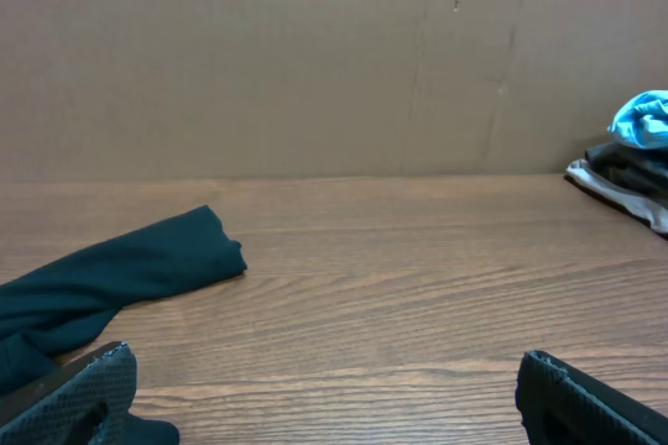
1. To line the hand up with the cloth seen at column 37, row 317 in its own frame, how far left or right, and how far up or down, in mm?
left by 231 and down by 133
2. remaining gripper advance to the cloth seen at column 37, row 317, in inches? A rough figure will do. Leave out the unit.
7
